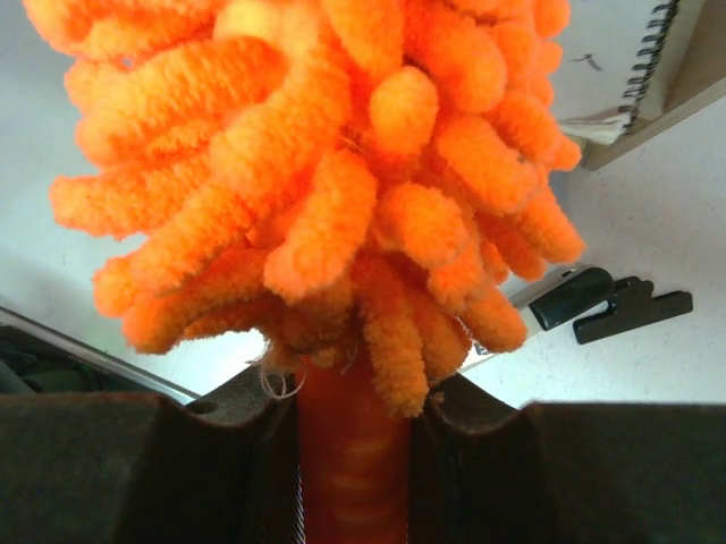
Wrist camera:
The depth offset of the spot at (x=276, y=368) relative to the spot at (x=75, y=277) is -34.4 cm.
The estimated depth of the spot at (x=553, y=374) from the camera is 39.7 cm.
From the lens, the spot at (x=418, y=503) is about 8.2 cm away.
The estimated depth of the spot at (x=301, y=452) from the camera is 9.2 cm.
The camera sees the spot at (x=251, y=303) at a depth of 7.4 cm.
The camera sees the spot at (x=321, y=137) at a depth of 6.2 cm.
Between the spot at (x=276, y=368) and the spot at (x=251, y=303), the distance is 1.9 cm.
